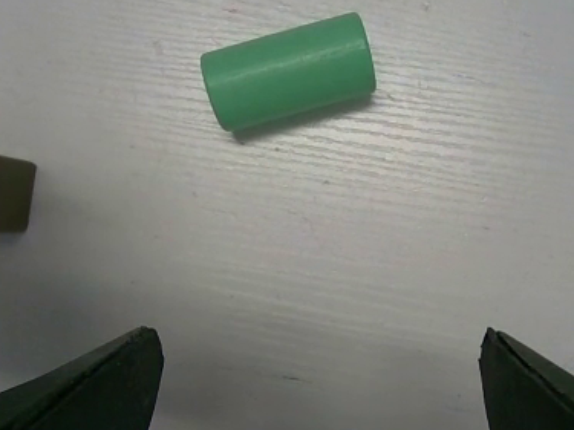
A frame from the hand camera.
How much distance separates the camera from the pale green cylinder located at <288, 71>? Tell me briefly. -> Roughly 22 cm.
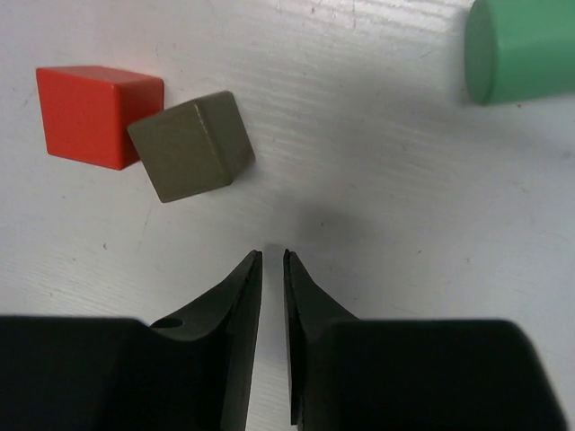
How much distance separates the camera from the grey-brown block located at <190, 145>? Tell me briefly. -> Roughly 11 cm.
